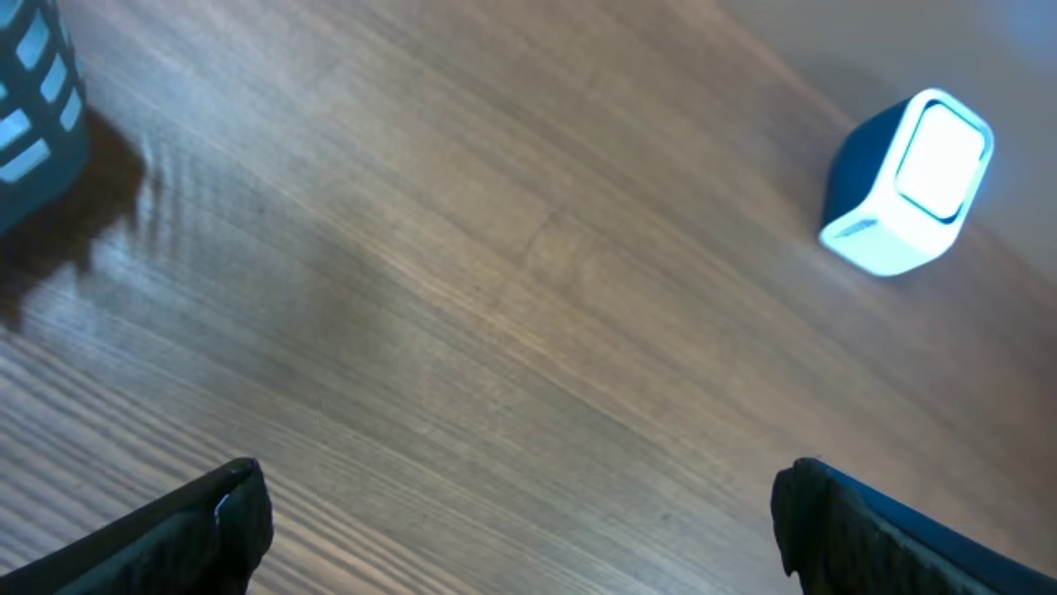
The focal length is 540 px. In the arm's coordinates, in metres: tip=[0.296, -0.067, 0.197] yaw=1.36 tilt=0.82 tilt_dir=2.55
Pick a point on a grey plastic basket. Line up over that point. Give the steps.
Grey plastic basket: at (42, 81)
Spot straight below the gripper: (381, 466)
Error right in the image ≈ -0.145 m
Error up in the image ≈ 0.138 m
Image right, in the arm's axes = (cos(yaw), sin(yaw)) = (cos(1.36), sin(1.36)) = (0.209, 0.978)
Image up, in the arm's axes = (-sin(yaw), cos(yaw)) = (-0.978, 0.209)
Move = error right × image right + error up × image up = -0.145 × (0.209, 0.978) + 0.138 × (-0.978, 0.209) = (-0.165, -0.113) m
New position = tip + move = (0.296, -0.067) + (-0.165, -0.113) = (0.131, -0.180) m
Distance to move = √((-0.165)² + (-0.113)²) = 0.200 m
Lined up before the move (within 0.02 m)? 0.200 ≥ 0.02, so no
